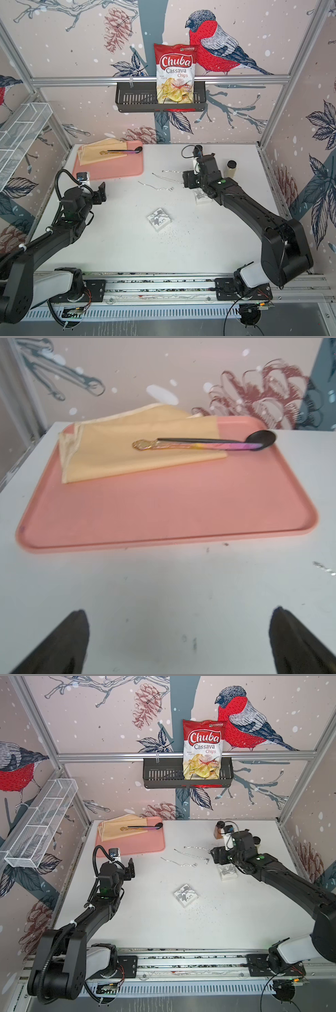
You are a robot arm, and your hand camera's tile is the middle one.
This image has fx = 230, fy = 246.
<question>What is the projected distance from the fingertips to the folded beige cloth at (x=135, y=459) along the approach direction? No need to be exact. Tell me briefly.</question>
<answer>Around 29cm to go.</answer>
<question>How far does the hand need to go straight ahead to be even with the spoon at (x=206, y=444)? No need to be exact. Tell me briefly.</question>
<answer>33cm or so.</answer>
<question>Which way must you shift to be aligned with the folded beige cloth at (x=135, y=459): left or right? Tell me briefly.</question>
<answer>Left, judging by the image.</answer>
